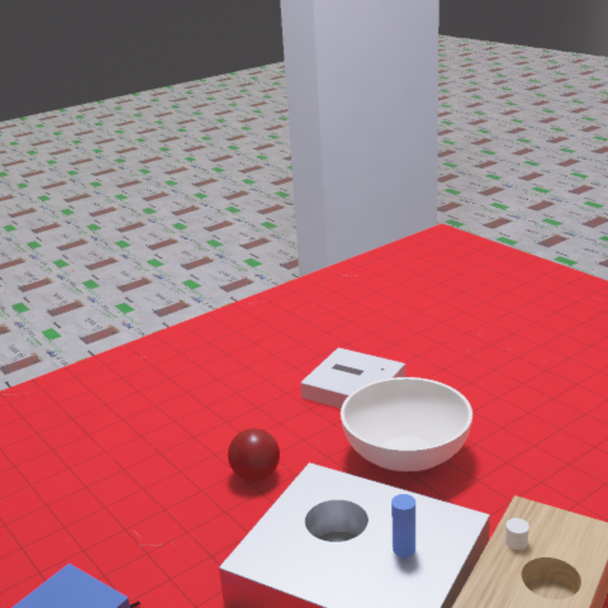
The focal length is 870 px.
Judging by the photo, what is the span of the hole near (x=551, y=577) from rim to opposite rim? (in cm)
approx. 3.8 centimetres

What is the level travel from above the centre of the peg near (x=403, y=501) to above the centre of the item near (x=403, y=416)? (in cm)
approx. 15.8 centimetres

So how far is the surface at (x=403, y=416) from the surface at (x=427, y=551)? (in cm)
approx. 20.2 centimetres

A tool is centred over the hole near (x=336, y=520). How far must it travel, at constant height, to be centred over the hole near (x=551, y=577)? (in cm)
approx. 15.9 centimetres

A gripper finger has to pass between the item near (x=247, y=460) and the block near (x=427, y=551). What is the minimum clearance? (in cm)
approx. 3.5 centimetres

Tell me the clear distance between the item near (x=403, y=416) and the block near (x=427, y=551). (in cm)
approx. 3.0 centimetres

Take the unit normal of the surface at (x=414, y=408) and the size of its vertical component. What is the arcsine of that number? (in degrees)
approx. 39 deg

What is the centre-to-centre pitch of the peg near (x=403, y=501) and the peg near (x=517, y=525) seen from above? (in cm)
approx. 7.7 centimetres

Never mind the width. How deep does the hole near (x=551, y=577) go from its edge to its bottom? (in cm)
approx. 1.9 centimetres

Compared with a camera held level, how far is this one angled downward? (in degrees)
approx. 26 deg

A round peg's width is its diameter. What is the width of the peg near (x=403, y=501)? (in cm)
approx. 1.7 centimetres

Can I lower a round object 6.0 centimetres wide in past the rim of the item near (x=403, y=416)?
yes

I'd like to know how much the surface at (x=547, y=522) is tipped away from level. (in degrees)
approx. 0 deg

